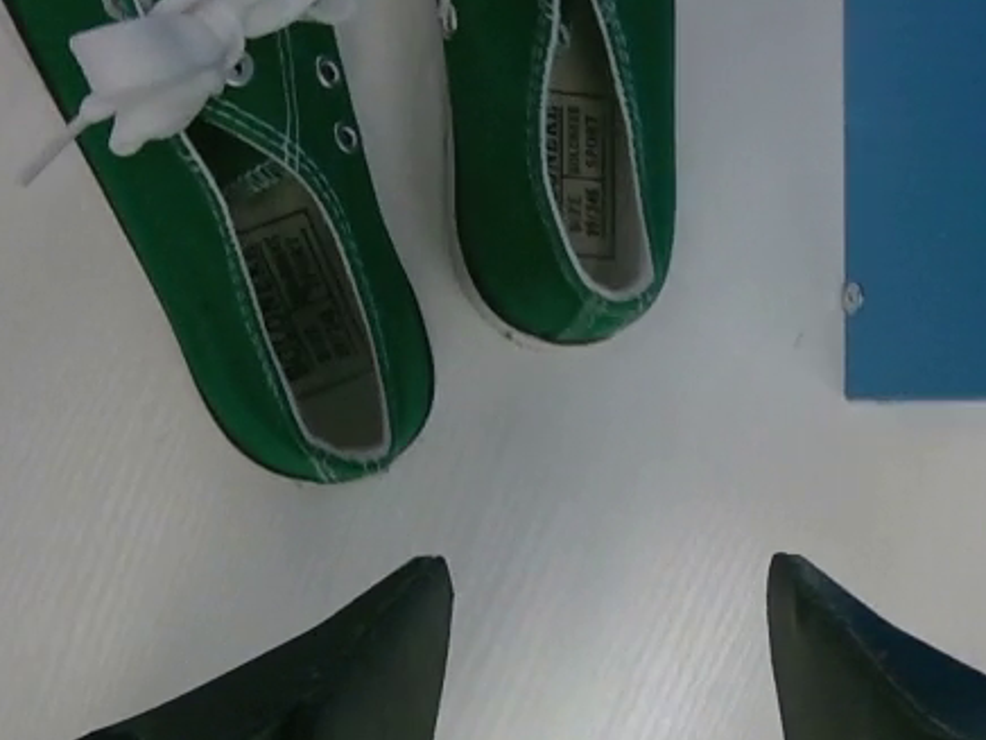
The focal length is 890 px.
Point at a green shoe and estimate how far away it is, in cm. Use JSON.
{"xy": [555, 10], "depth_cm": 21.4}
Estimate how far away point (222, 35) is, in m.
0.180
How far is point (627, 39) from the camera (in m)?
0.229
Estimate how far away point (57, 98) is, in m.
0.223
